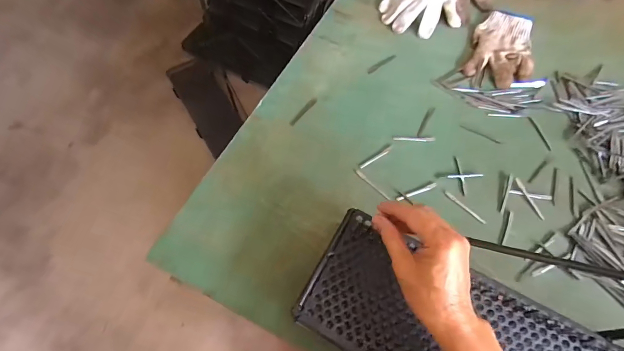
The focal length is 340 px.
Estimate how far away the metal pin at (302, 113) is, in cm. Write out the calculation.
Opposite edges: (316, 98), (290, 124)
True size ~ 6.2 cm
Apparent size = sqrt((316 - 290)**2 + (124 - 98)**2) = 37 px
Depth = focal length * true size / apparent size = 340 * 6.2 / 37 = 57.0 cm
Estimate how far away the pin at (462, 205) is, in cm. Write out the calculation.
Opposite edges: (443, 191), (485, 223)
True size ~ 7.7 cm
Apparent size = sqrt((485 - 443)**2 + (223 - 191)**2) = 53 px
Depth = focal length * true size / apparent size = 340 * 7.7 / 53 = 49.4 cm
